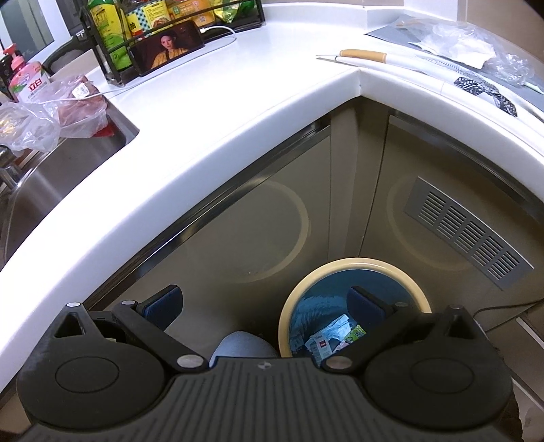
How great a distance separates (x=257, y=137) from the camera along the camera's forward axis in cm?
21.8

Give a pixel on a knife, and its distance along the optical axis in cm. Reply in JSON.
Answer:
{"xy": [401, 60], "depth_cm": 22.2}

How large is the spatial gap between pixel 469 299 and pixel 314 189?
35.2 cm

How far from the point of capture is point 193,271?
0.889 ft

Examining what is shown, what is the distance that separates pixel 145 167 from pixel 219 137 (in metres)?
0.07

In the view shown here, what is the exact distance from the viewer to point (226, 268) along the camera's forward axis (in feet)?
1.02

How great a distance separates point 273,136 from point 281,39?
1.027 feet

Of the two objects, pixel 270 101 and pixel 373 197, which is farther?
pixel 373 197

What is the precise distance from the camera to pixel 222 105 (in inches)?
9.53

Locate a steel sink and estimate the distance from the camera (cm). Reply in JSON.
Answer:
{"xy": [61, 163], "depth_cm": 41.3}

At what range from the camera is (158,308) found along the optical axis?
4.27 inches

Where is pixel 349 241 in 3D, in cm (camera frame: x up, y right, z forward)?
(-2.7, 18.4, 58.5)

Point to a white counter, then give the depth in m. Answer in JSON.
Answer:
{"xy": [210, 112], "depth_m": 0.238}

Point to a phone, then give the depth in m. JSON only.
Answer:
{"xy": [167, 47], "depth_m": 0.415}

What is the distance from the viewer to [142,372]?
5.2cm

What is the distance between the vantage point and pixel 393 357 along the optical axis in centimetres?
5.9

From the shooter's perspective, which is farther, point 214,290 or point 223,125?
point 214,290

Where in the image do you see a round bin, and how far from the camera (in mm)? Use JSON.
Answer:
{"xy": [353, 263], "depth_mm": 475}

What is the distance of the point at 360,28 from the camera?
37.9 centimetres

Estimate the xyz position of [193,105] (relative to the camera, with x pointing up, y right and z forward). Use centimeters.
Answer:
(14.2, -8.9, 25.9)

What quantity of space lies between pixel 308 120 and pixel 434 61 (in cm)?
21.2

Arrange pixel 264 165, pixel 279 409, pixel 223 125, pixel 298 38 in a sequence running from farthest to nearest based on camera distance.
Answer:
pixel 298 38 > pixel 264 165 > pixel 223 125 > pixel 279 409
